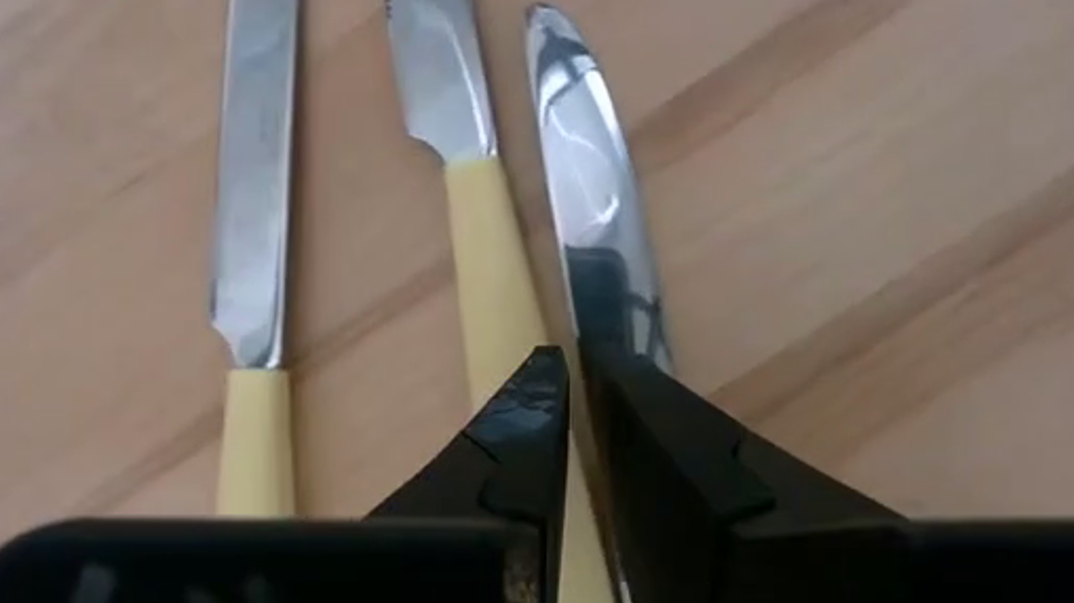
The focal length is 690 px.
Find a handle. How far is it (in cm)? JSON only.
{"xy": [258, 422], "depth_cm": 12.6}
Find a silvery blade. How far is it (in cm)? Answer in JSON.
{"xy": [247, 218], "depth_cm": 12.8}
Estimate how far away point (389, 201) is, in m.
0.129
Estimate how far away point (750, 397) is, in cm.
12.0
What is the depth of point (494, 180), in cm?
12.2
